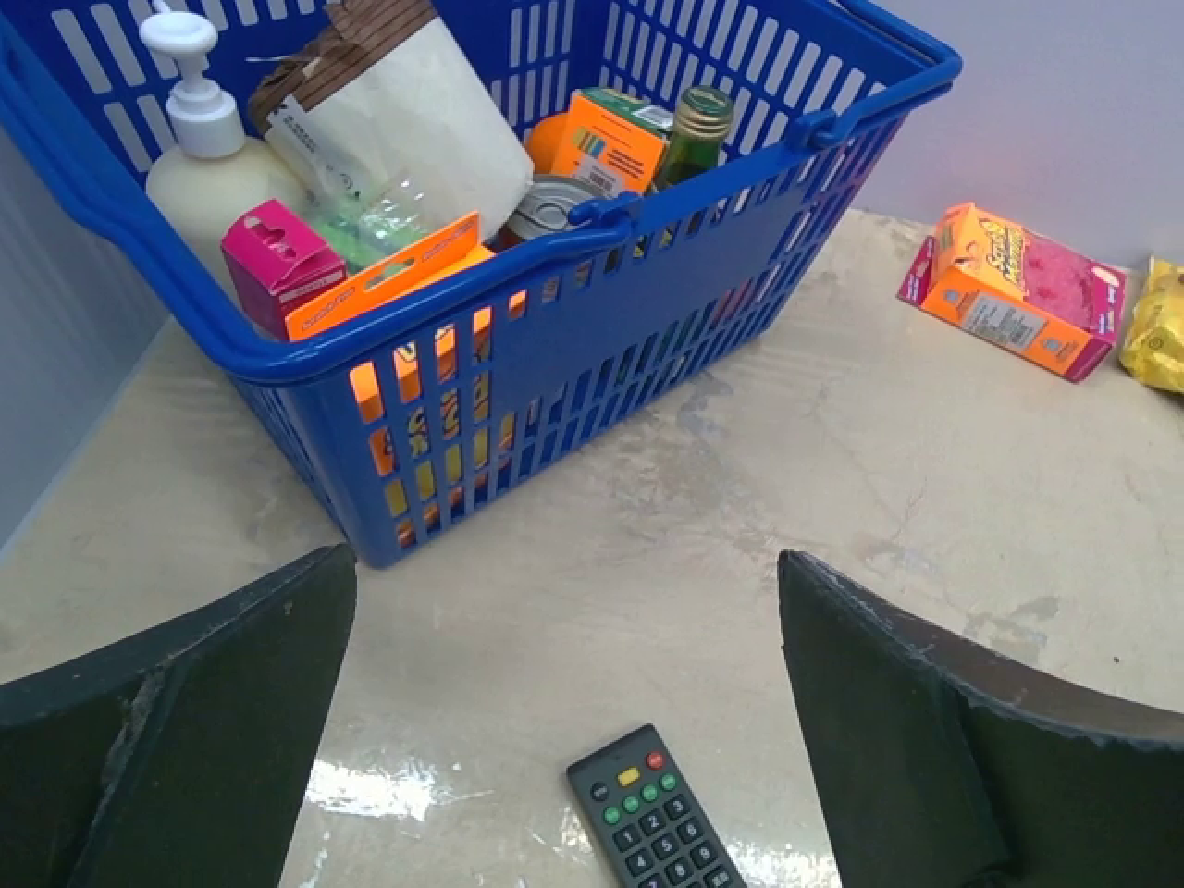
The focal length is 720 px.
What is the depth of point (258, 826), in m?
0.107
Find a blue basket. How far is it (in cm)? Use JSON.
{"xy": [672, 278], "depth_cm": 34.3}
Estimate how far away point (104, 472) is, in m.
0.392
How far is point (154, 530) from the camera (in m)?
0.376
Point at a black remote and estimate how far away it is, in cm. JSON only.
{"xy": [642, 814], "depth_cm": 31.5}
